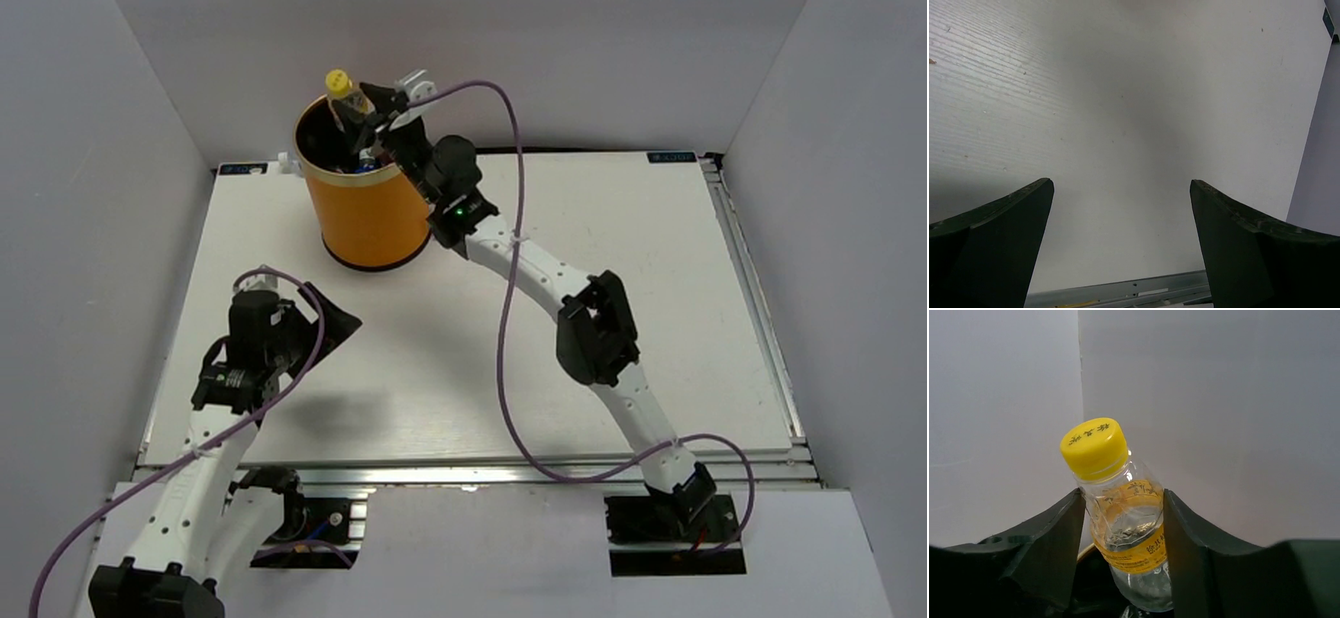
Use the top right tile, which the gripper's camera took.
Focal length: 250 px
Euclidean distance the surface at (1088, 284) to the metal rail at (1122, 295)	7 centimeters.
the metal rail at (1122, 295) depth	36 centimeters.
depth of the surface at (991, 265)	9 centimeters.
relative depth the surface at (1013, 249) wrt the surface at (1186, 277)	-35 centimeters.
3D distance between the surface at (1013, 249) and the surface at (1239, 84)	47 centimeters.
